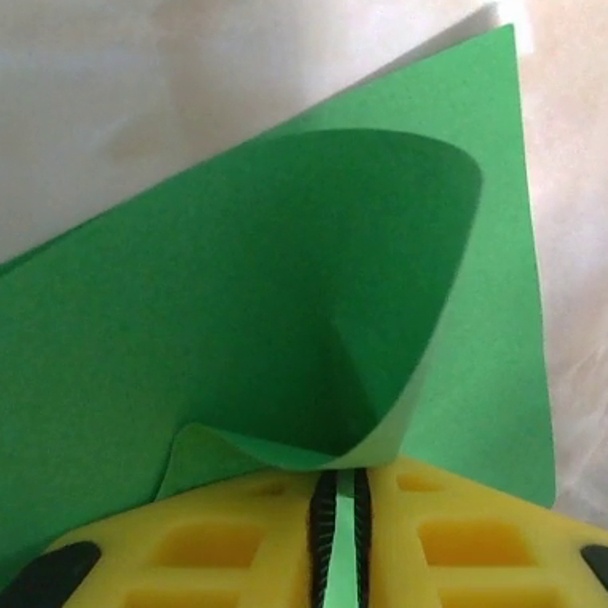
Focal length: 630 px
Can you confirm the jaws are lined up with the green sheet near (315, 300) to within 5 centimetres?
Yes
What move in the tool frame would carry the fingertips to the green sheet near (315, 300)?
0.3 centimetres to the left, 2.8 centimetres up and 0.5 centimetres forward
